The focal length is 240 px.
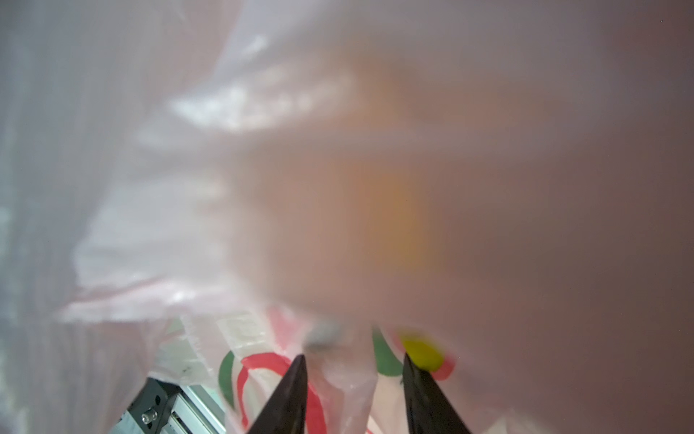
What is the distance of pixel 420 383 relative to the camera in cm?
7.9

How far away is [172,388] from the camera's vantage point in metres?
0.210

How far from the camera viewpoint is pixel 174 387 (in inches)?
8.26

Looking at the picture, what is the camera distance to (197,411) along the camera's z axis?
0.210 m

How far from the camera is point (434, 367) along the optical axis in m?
0.109

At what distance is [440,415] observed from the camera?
0.219ft

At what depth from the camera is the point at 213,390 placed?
0.656 feet

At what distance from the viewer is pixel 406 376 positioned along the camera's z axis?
0.298ft
